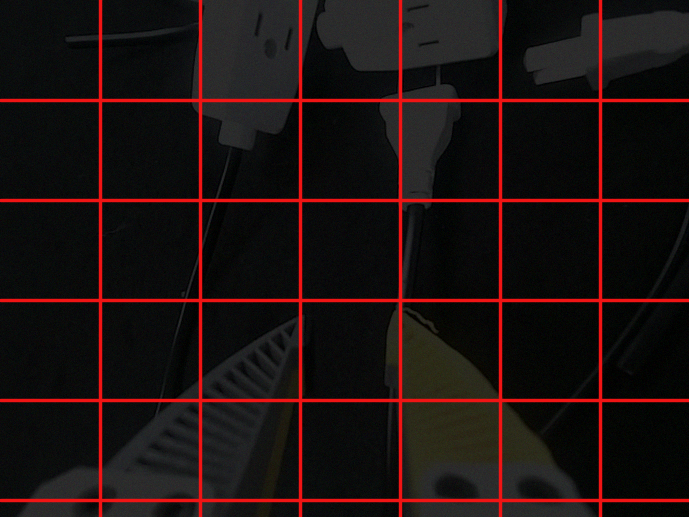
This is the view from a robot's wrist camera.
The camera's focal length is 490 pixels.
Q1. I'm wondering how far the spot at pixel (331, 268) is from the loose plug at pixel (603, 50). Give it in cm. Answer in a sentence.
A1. Taking depth into account, the loose plug at pixel (603, 50) and the spot at pixel (331, 268) are 9.9 cm apart.

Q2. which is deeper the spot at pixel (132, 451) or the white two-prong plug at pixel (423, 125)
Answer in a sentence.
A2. Given the spot at pixel (132, 451) and the white two-prong plug at pixel (423, 125), the farther one from the lens is the white two-prong plug at pixel (423, 125).

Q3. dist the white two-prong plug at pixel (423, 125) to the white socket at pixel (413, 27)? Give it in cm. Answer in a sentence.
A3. The distance from the white two-prong plug at pixel (423, 125) to the white socket at pixel (413, 27) is 3.0 cm.

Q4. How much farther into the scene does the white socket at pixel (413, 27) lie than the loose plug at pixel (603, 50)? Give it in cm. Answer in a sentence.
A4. From the viewpoint, the white socket at pixel (413, 27) is farther than the loose plug at pixel (603, 50) by approximately 2.3 cm.

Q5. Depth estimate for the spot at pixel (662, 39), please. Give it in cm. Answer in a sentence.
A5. The scene depth at the spot at pixel (662, 39) is 12.2 cm.

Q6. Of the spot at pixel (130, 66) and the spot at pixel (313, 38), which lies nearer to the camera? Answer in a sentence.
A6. In the depth comparison of the spot at pixel (130, 66) and the spot at pixel (313, 38), the closer one is the spot at pixel (313, 38).

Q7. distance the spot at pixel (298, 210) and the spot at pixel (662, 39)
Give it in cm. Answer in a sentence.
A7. The spot at pixel (298, 210) and the spot at pixel (662, 39) are 11.5 cm apart.

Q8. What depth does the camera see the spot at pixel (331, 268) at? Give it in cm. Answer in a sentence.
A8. The photo places the spot at pixel (331, 268) at a depth of 16.6 cm.

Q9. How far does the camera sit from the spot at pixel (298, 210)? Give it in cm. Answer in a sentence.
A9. In camera coordinates, the spot at pixel (298, 210) has a depth of 17.5 cm.

